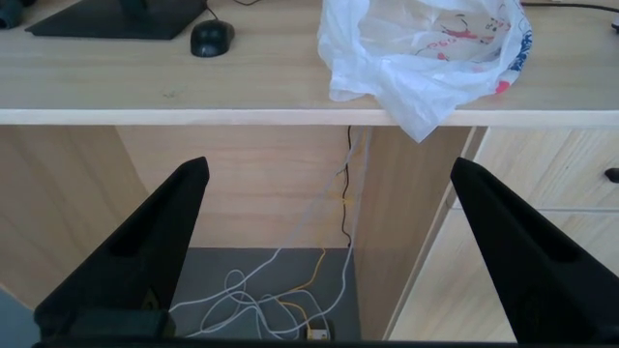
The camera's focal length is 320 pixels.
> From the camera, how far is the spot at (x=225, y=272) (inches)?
48.0 in
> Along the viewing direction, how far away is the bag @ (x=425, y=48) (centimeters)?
42.0 cm
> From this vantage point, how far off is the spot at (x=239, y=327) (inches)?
42.9 in
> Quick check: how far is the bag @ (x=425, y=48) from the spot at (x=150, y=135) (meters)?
0.775 m
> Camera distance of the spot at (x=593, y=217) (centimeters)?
43.7 cm
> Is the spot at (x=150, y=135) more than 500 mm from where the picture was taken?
yes
